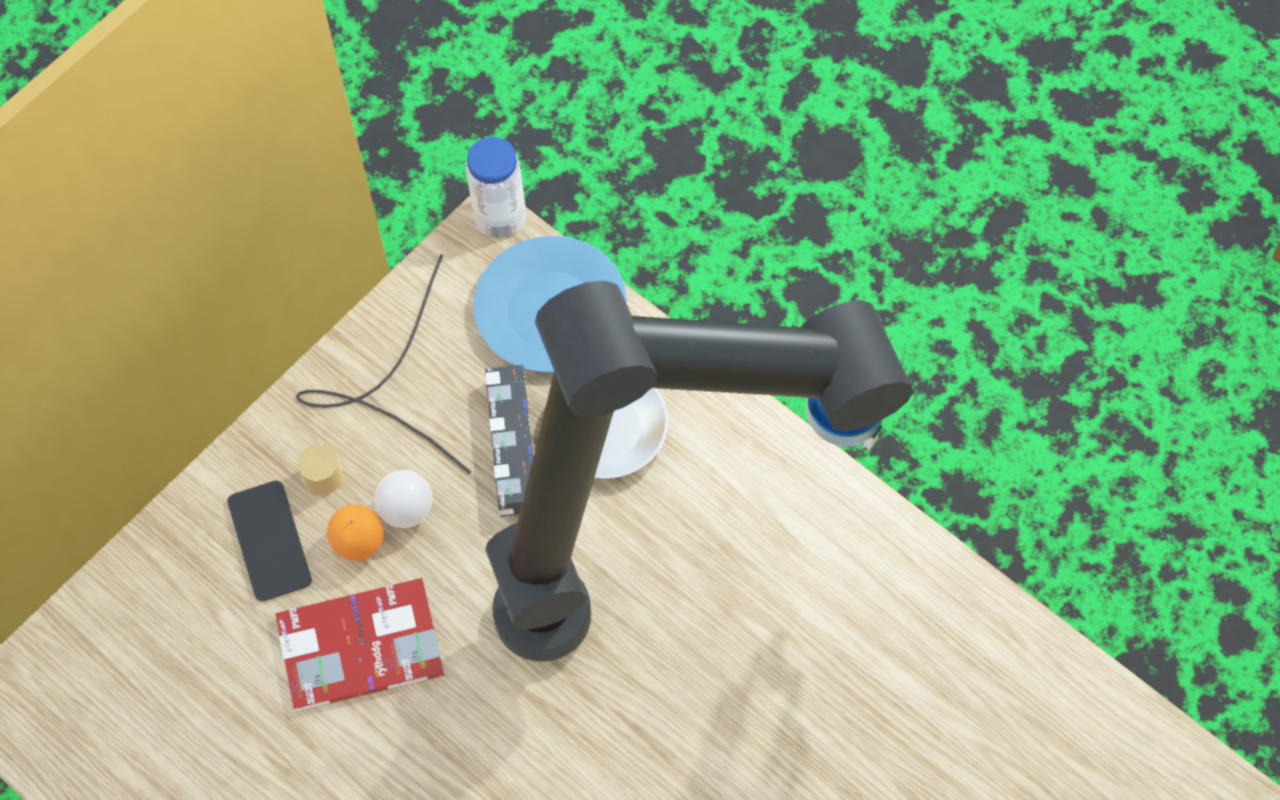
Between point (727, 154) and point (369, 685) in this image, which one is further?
point (727, 154)

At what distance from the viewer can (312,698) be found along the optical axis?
2.651 metres

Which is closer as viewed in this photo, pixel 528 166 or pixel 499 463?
pixel 499 463

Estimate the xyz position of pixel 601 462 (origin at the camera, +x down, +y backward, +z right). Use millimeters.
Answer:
(76, -2778, -47)

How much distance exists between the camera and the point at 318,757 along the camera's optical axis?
103.69 inches

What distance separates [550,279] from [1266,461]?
1.253 metres

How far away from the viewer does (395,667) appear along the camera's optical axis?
2.665m

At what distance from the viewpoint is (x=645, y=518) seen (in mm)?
2753

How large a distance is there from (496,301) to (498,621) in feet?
1.425

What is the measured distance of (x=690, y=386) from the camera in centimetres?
215.8

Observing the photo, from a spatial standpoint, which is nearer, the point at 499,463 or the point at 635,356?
the point at 635,356

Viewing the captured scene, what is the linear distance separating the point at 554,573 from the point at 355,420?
43.5cm

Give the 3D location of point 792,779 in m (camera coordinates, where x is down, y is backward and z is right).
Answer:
(0.431, -2.611, 0.173)

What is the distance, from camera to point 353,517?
269.5 centimetres

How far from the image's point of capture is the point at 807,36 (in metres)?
3.853

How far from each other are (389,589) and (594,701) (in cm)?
27.8

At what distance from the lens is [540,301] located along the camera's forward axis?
2.878 m
